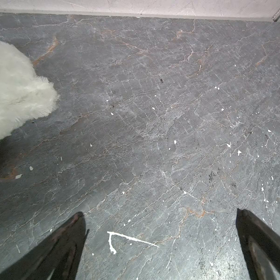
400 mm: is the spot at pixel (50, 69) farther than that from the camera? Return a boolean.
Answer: false
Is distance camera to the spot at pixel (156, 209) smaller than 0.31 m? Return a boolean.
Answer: true
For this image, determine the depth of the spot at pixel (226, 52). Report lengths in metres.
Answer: 0.378 m
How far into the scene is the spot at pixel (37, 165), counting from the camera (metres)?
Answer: 0.226 m
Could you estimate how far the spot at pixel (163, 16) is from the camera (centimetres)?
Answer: 39.4 cm
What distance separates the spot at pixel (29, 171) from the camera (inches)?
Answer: 8.8 in
